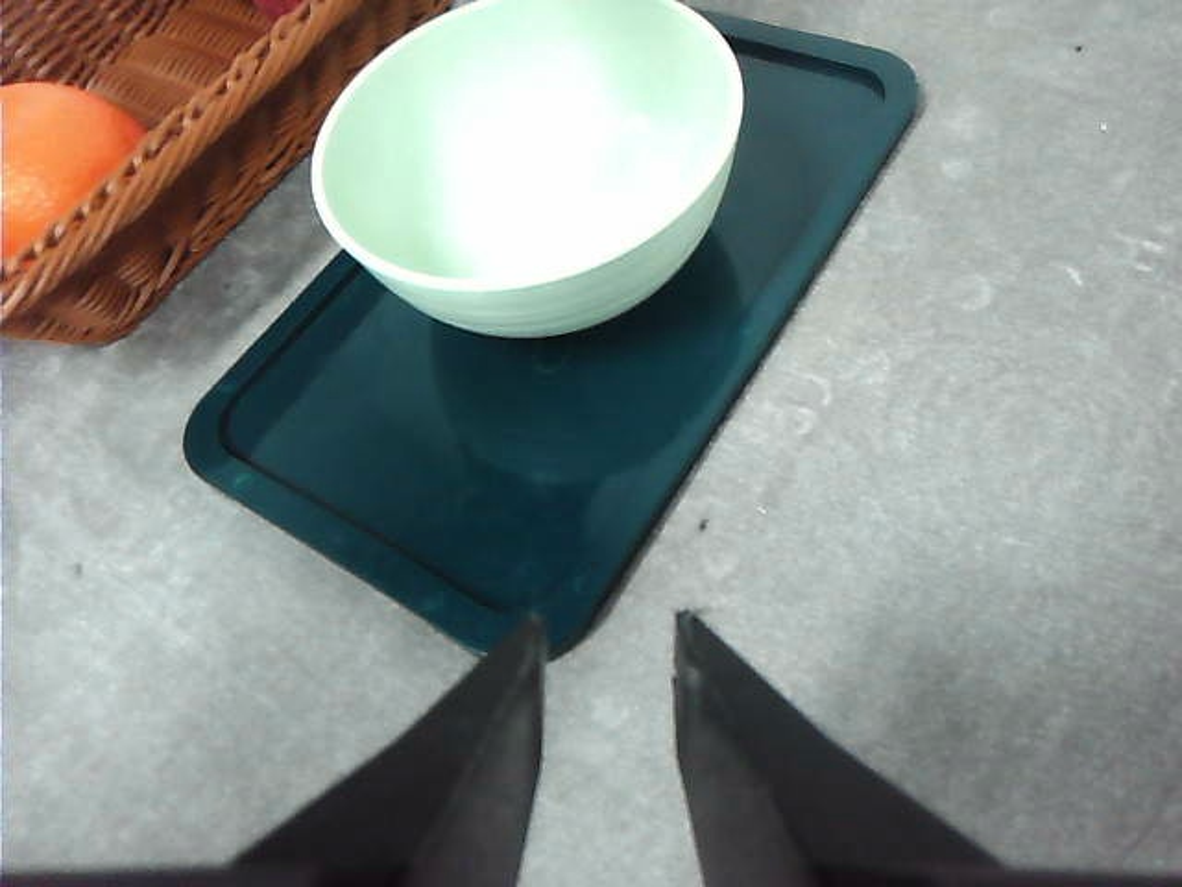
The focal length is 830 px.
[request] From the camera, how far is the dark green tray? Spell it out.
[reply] Twenty-six centimetres
